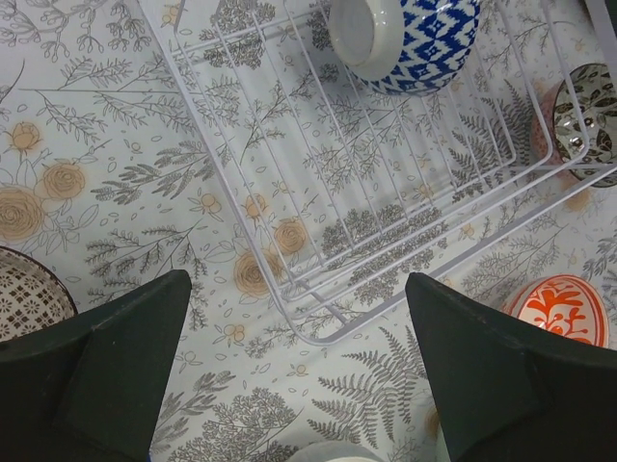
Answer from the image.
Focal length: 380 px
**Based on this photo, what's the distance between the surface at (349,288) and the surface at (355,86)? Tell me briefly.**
About 0.182 m apart.

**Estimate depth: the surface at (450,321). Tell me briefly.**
Its depth is about 0.107 m.

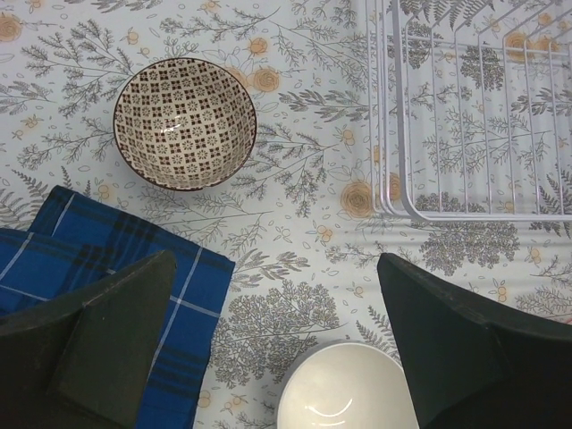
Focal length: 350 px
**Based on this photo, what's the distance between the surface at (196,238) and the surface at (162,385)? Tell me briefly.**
About 0.131 m apart.

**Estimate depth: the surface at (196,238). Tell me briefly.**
Its depth is about 0.340 m.

